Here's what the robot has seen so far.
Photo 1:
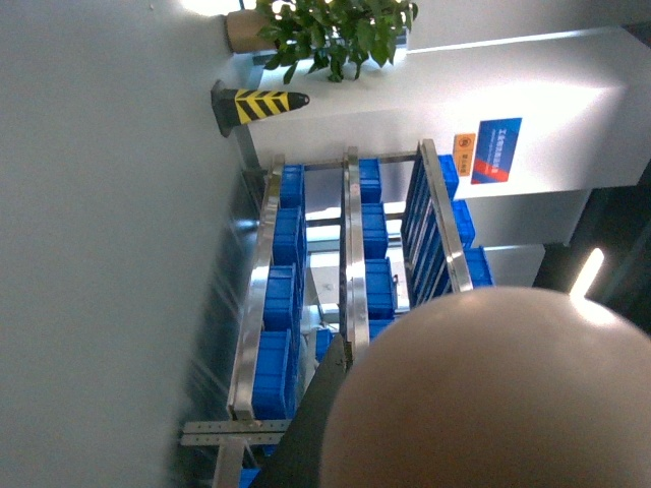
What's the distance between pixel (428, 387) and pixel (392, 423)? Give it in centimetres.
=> That's roughly 0.9 cm.
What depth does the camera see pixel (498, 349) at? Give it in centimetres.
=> I'd estimate 7.3 cm.
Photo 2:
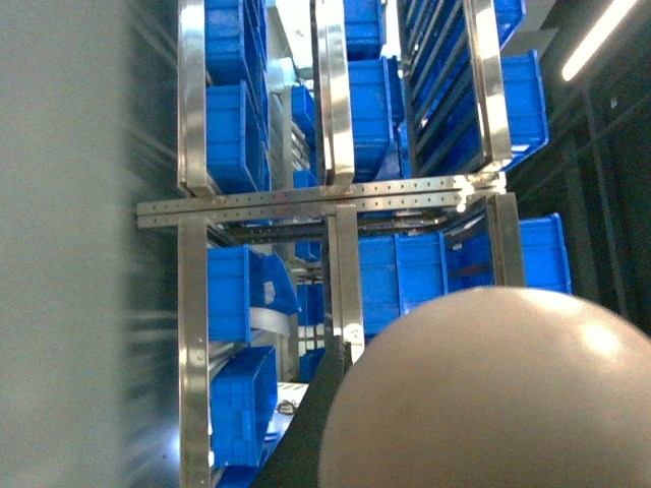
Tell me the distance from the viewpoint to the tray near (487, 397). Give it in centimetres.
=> Its depth is about 6.3 cm.
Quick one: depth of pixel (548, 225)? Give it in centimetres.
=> It's 135.9 cm away.
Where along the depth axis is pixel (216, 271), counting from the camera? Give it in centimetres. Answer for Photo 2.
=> About 147.1 cm from the camera.
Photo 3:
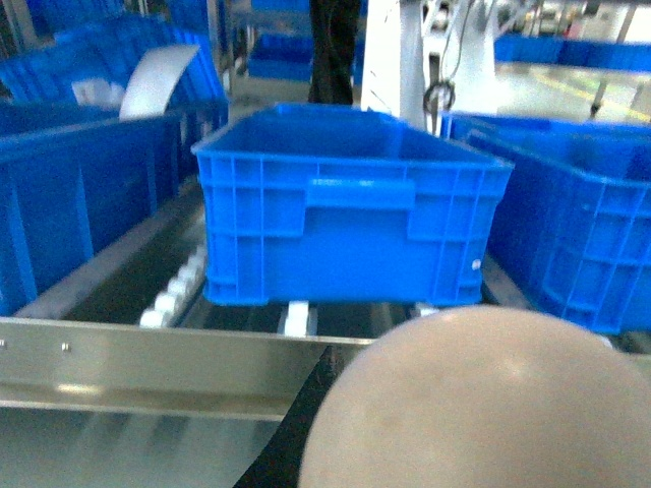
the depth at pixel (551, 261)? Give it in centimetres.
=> Around 47.6 cm.
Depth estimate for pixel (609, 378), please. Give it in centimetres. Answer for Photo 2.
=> I'd estimate 6.2 cm.
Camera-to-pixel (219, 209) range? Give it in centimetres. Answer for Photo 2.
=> Approximately 159.2 cm.
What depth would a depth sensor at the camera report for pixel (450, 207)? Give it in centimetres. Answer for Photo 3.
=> 41.8 cm from the camera.
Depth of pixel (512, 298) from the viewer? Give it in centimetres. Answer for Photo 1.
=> Somewhere near 8.2 cm.
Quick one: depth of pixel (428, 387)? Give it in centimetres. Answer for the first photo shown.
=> Approximately 7.2 cm.
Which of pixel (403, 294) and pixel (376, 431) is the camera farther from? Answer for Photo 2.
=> Pixel (403, 294) lies farther out.
